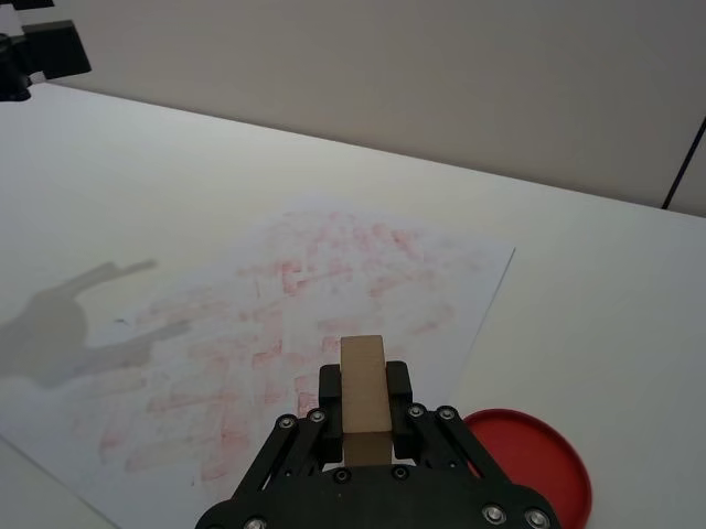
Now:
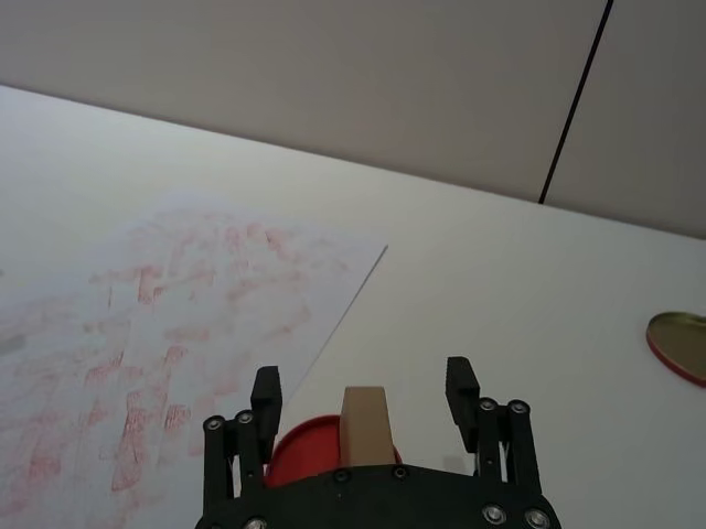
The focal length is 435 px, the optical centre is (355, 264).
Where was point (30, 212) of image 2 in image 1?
[170, 210]
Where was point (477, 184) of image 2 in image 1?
[591, 190]
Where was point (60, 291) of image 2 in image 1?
[211, 282]
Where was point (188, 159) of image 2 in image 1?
[301, 163]
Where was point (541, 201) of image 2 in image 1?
[665, 206]
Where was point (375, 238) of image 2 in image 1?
[500, 240]
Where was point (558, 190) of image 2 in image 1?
[685, 195]
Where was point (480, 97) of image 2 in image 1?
[603, 100]
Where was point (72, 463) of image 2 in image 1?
[258, 439]
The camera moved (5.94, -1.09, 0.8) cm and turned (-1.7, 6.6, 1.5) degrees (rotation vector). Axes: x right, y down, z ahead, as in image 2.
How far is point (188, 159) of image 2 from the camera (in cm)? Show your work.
Same point in image 1: (301, 163)
Lens distortion: small
Corrected for the turn = (301, 163) rotated by (1.7, -6.6, -1.5) degrees = (246, 149)
Shift in x = 246 - 188 = 58 px
Pixels from centre = 246 - 355 = -109 px
Depth = (focal length · move right - pixels from centre · move ahead) / shift = (435 · 5.94 - (-109) · 0.8) / 58 = (2583.9 - (-87.2)) / 58 = 2671.1 / 58 = 46.1 cm
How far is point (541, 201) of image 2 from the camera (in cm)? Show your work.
Same point in image 1: (665, 206)
Lens distortion: small
Corrected for the turn = (665, 206) rotated by (1.7, -6.6, -1.5) degrees = (594, 190)
Shift in x = 594 - 541 = 53 px
Pixels from centre = 594 - 355 = 239 px
Depth = (focal length · move right - pixels from centre · move ahead) / shift = (435 · 5.94 - 239 · 0.8) / 53 = (2583.9 - 191.2) / 53 = 2392.7 / 53 = 45.1 cm
